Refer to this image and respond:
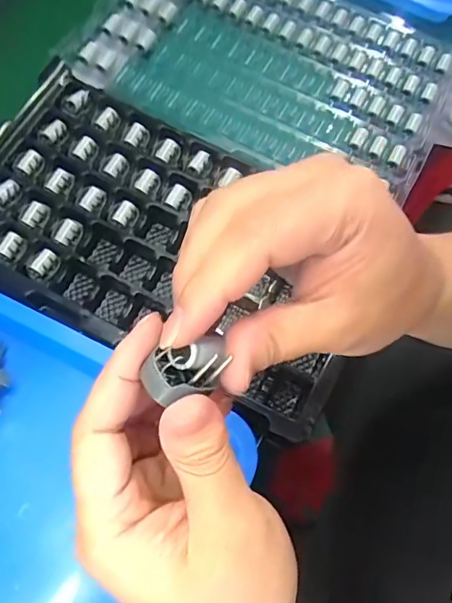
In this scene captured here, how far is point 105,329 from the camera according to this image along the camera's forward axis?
0.38 metres

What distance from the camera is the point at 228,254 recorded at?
6.49 inches

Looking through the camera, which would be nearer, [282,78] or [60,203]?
[60,203]

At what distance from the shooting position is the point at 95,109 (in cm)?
46.0

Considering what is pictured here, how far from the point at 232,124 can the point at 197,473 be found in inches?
15.13

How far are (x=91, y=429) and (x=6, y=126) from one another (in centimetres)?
35.2

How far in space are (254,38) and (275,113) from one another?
0.10 m

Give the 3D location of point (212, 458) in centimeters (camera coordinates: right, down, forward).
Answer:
(-0.5, 5.6, 17.2)

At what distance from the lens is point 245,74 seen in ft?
1.64

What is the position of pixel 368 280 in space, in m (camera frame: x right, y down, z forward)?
(0.055, -0.008, 0.188)

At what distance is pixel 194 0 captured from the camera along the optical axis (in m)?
0.52

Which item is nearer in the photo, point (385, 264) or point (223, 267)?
point (223, 267)

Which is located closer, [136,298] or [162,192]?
[136,298]

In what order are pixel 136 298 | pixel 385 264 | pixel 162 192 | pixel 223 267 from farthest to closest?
1. pixel 162 192
2. pixel 136 298
3. pixel 385 264
4. pixel 223 267

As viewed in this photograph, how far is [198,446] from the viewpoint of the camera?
0.17 m

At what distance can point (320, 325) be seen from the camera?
0.19 m

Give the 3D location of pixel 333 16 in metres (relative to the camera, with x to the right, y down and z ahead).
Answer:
(0.113, -0.300, 0.517)

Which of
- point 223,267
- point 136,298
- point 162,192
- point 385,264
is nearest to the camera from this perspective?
point 223,267

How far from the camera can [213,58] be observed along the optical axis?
0.51 metres

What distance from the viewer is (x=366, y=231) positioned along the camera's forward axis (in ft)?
0.58

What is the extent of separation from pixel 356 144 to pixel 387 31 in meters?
0.15

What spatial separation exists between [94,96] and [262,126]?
161 millimetres

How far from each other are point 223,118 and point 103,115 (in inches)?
4.45
